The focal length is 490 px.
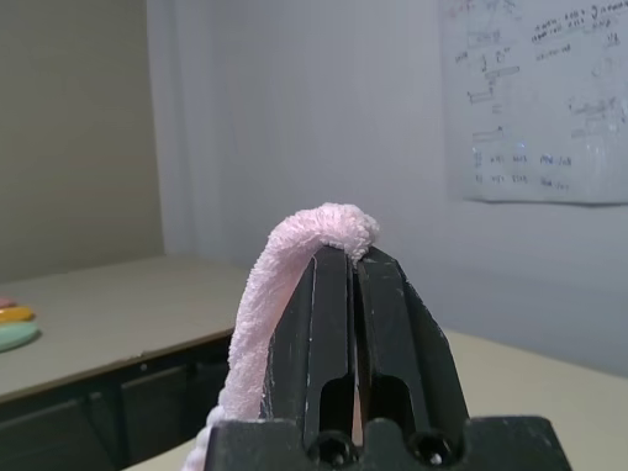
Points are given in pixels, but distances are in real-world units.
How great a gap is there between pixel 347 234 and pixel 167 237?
2282mm

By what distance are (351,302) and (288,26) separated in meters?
1.84

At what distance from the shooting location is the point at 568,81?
41.68 inches

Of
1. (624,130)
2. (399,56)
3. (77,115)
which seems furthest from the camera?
(77,115)

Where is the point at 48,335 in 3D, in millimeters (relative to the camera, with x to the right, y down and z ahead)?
(-674, 256, 1220)

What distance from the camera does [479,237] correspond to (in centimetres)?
131.2

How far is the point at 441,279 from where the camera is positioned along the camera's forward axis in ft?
4.70

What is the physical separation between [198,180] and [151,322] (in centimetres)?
117.6

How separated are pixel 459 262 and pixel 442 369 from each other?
1.34m

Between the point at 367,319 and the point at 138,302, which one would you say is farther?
the point at 138,302

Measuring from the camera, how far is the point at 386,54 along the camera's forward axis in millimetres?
1440

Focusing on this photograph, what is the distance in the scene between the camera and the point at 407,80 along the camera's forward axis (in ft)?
4.59

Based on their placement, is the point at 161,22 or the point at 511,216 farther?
the point at 161,22

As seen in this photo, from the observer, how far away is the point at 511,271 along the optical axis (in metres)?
1.26

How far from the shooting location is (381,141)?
1.52 meters

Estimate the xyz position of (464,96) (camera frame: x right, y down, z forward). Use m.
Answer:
(0.393, -0.362, 1.263)

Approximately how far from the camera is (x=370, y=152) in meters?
1.56
